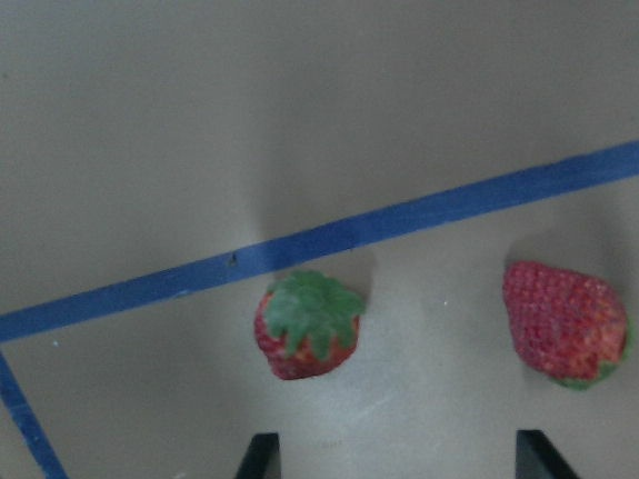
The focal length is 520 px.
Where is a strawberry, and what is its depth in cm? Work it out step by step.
Position in the image: (307, 317)
Edge pixels: (255, 325), (358, 325)
Span in the image = 358 - 255 = 103 px
Actual span: about 3.0 cm
Distance from the camera = focal length * actual span / span in the image = 520 * 3.0 / 103 = 15.1 cm
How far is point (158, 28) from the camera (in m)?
0.145
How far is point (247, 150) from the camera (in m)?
0.154
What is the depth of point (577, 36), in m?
0.137
